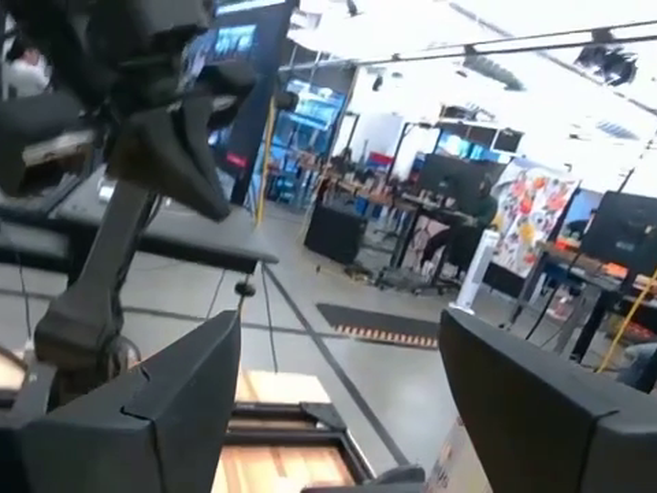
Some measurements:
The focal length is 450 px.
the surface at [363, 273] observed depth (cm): 472
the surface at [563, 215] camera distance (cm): 486
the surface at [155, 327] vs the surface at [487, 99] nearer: surface at [155, 327]
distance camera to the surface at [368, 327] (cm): 345
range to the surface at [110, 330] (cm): 47
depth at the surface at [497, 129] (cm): 497
